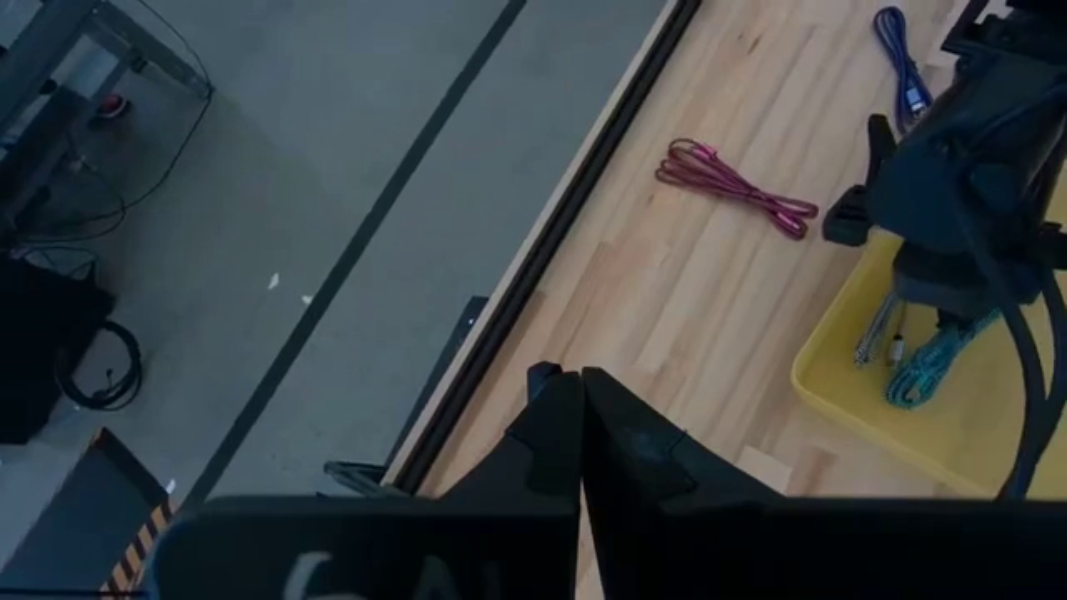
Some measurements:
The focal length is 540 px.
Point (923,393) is 0.016 meters above the table.
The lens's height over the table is 0.515 meters.
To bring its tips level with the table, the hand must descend 0.407 meters.
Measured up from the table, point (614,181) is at 0.000 meters.
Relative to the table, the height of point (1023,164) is 0.254 meters.
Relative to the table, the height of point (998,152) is 0.258 meters.
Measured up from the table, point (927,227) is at 0.216 meters.
